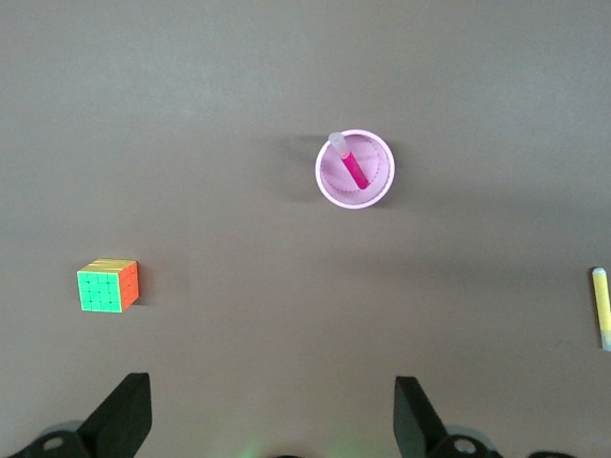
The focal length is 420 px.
**Question:** Give the depth of the pink cup at pixel 354,169 relative to the camera. Answer in a sentence.
**Answer:** The pink cup at pixel 354,169 appears at a camera distance of 0.515 metres.

**Question:** distance camera the yellow pen at pixel 601,309
Answer in a sentence.
**Answer:** Relative to the camera, the yellow pen at pixel 601,309 sits at a depth of 0.593 metres.

**Question:** Point 284,275 — depth? Tell me briefly.
**Answer:** In camera coordinates, point 284,275 has a depth of 0.609 metres.

**Question:** is the camera less than 0.4 metres away from the cube at pixel 109,287
**Answer:** No.

**Question:** Distance, the yellow pen at pixel 601,309 to the pink cup at pixel 354,169? Answer in a sentence.
**Answer:** The actual distance between the yellow pen at pixel 601,309 and the pink cup at pixel 354,169 is close to 0.418 metres.

